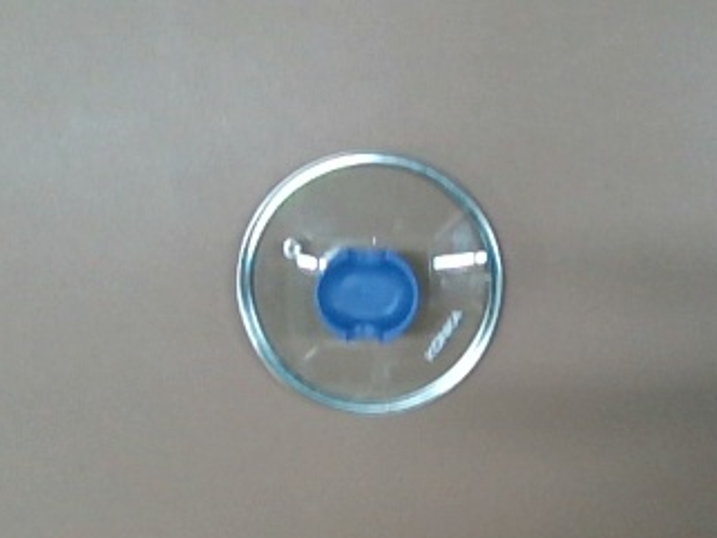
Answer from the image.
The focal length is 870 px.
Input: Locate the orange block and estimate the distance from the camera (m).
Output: orange block not found
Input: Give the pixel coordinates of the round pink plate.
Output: not visible
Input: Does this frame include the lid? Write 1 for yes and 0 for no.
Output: 1
